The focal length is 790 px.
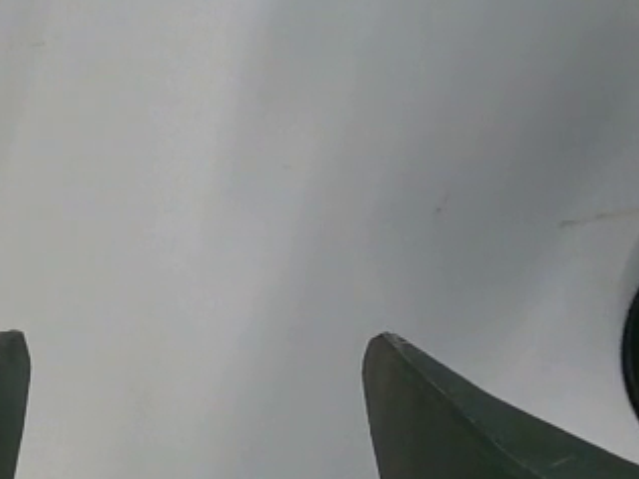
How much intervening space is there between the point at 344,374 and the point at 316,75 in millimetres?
110

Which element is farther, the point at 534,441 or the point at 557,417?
the point at 557,417

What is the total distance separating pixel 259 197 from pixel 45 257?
0.105 m

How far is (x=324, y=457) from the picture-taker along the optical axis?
0.303m

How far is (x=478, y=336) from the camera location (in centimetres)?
28.1

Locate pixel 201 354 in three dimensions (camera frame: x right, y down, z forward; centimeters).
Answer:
(-4.8, 4.6, 31.5)

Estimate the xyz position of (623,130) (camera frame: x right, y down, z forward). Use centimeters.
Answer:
(9.3, -3.4, 26.0)

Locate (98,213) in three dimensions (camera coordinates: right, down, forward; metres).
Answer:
(-0.092, -0.011, 0.322)

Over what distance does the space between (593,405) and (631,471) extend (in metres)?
0.194

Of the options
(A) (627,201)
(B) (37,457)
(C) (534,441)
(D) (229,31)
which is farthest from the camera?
(B) (37,457)

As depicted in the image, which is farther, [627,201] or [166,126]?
[166,126]

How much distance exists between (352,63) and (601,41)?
3.09 inches

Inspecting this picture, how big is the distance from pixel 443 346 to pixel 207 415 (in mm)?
100

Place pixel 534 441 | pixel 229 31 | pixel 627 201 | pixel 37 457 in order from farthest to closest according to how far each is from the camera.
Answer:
pixel 37 457 > pixel 229 31 > pixel 627 201 > pixel 534 441

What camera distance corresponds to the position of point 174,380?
32.0 cm

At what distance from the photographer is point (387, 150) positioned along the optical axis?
28.3 cm

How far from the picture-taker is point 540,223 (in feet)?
0.888

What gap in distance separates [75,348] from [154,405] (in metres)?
0.044

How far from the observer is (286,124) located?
293 millimetres

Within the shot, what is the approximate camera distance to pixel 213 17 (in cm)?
29.7

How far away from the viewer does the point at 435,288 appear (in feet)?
0.930

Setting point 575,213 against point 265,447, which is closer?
point 575,213

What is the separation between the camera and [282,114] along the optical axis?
0.293 meters
